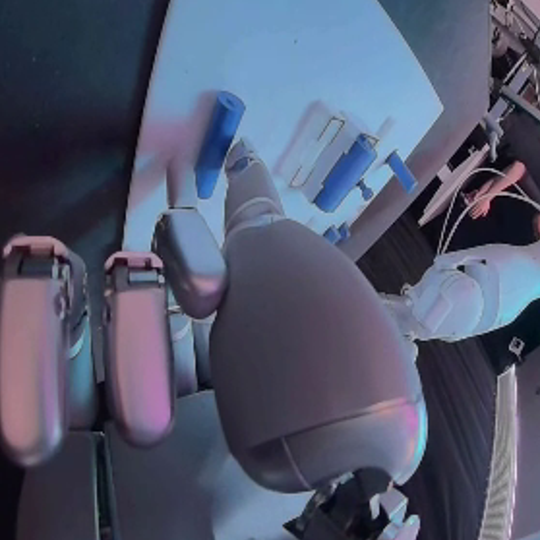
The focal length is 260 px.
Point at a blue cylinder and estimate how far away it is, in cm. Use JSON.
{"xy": [351, 167], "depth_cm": 18.8}
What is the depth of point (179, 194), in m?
0.12
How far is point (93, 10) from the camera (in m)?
0.07
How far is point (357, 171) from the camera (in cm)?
18.9
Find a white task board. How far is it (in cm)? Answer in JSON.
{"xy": [264, 12], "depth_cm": 9.8}
